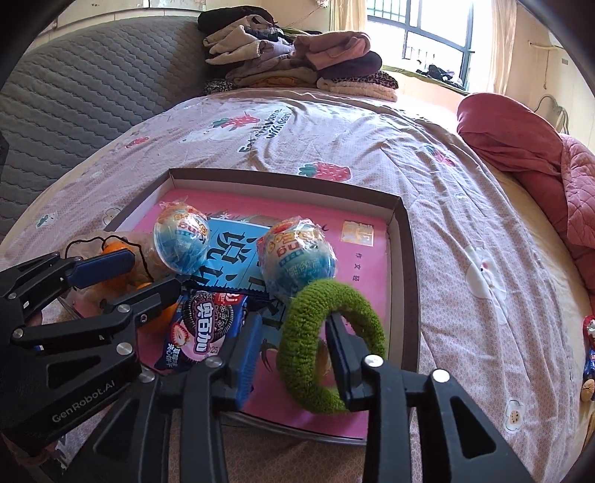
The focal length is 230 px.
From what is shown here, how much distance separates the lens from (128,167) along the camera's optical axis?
33.4 centimetres

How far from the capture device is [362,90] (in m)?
0.786

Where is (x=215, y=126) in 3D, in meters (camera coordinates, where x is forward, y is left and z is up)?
(0.430, 0.179, 0.302)

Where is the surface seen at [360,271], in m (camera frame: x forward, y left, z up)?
(0.189, -0.056, -0.009)

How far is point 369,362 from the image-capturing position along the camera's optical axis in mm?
74

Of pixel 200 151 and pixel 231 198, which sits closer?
pixel 231 198

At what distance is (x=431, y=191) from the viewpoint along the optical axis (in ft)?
0.939

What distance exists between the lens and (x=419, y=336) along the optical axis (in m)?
0.119

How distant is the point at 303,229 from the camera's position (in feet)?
0.499

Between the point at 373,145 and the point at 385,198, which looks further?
the point at 373,145

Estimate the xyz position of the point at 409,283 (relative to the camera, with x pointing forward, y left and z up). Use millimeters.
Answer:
(156, -86, -17)

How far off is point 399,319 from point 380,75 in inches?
45.49

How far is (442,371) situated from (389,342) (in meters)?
0.082

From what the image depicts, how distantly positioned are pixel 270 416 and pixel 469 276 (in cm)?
22.1

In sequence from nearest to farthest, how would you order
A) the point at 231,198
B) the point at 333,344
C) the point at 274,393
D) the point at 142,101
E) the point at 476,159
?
the point at 333,344, the point at 274,393, the point at 231,198, the point at 476,159, the point at 142,101

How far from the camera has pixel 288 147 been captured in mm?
351

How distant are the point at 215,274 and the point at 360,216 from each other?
159mm

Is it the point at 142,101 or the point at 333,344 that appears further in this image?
the point at 142,101

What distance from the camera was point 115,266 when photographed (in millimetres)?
129

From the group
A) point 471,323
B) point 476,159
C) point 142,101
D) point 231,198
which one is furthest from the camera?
point 142,101

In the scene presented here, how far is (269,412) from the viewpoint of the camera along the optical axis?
0.117m

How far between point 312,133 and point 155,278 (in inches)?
14.74

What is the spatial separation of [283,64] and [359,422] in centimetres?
128.1
